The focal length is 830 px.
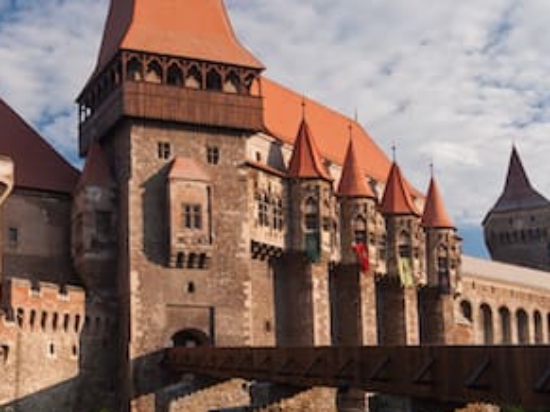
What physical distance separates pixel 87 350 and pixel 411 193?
2248 cm

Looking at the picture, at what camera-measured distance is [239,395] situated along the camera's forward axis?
2632cm

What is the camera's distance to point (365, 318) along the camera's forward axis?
125 ft

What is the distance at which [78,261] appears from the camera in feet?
102

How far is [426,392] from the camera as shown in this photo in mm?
14729

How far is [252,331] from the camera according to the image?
3366 cm

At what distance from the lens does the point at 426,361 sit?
49.4 feet

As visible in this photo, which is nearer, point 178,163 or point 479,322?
point 178,163

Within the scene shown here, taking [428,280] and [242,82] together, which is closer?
[242,82]

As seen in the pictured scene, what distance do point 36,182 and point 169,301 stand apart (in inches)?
281

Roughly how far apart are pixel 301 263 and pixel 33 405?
1340 centimetres

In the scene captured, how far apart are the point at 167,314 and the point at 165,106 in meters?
8.04

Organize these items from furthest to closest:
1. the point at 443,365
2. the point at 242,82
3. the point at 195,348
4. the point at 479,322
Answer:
the point at 479,322 > the point at 242,82 > the point at 195,348 > the point at 443,365

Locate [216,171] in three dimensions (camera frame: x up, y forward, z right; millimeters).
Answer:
(1379, 33022, -2400)

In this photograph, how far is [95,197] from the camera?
1239 inches

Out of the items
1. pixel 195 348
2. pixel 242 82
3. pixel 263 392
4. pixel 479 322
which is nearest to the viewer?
pixel 263 392

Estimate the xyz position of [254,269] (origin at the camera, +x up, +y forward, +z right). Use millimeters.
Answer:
(-2679, 34977, -950)

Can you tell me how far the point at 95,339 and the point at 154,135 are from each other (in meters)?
8.12

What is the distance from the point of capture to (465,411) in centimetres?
1539

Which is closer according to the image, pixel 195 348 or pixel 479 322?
pixel 195 348

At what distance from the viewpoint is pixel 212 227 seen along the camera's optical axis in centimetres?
3240

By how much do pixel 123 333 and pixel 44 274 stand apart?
4097 millimetres

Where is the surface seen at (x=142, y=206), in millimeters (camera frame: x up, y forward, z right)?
(-44, 31297, -5088)
